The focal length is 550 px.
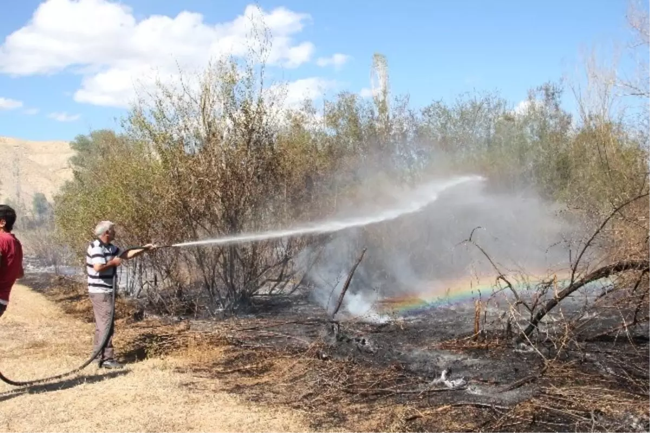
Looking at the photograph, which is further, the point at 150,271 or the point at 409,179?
the point at 409,179

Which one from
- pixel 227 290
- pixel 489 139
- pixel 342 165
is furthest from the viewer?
pixel 489 139

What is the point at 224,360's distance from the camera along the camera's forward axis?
8.05 m

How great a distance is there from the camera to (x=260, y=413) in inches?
224

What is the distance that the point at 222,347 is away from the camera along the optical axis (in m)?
8.72

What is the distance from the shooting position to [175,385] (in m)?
6.71

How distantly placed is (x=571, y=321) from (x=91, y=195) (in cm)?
1177

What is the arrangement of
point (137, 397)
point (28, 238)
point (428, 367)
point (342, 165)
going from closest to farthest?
point (137, 397) → point (428, 367) → point (342, 165) → point (28, 238)

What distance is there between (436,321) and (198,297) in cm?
528

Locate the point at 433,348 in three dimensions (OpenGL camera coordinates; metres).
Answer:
(1.65, -2.01, -8.43)

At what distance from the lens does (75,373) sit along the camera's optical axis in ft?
23.4

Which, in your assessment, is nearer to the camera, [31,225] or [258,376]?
[258,376]

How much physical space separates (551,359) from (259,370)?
3.89 m

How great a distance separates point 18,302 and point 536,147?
62.0 feet

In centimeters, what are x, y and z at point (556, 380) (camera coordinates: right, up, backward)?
(265, -188, -632)

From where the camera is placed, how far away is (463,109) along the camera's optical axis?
2125cm

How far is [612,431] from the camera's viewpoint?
14.8 feet

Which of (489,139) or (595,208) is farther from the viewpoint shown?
(489,139)

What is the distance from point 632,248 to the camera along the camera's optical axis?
6562 millimetres

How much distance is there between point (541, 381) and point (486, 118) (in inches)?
661

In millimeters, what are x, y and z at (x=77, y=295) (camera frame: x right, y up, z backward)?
(-7870, -2511, -17516)

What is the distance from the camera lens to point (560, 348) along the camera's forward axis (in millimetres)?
5875

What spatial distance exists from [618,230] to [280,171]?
7250mm
